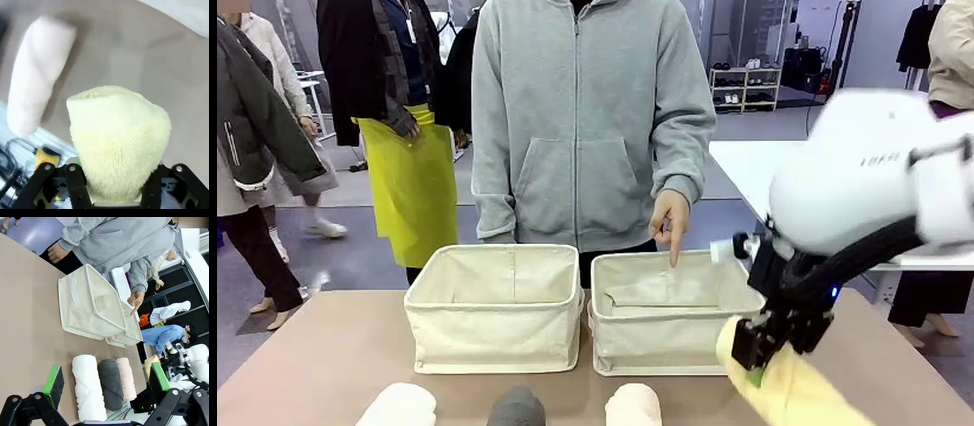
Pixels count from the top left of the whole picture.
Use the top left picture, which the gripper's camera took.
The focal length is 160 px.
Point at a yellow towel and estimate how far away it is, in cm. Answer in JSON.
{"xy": [118, 136], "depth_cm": 8.6}
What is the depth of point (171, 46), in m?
0.233
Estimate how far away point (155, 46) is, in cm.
23.8
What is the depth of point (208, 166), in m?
0.308
